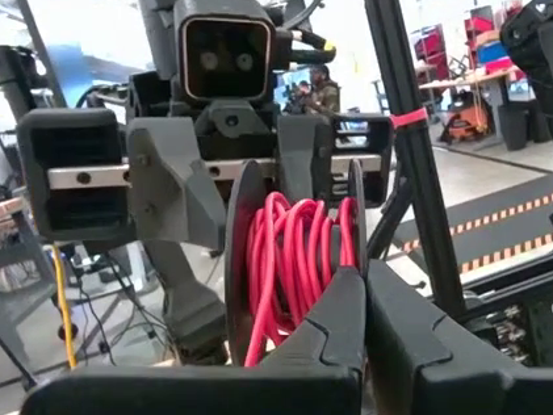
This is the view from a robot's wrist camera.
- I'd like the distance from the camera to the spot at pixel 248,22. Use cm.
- 21.6 centimeters or so.
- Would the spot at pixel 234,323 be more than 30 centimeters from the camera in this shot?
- Nope.
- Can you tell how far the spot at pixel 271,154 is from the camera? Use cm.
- About 23.1 centimeters from the camera.
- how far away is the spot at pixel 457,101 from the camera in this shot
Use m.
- It's about 5.227 meters away.
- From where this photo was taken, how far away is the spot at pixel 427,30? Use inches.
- Roughly 211.6 inches.
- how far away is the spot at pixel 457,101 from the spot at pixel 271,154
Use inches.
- Roughly 223.2 inches.
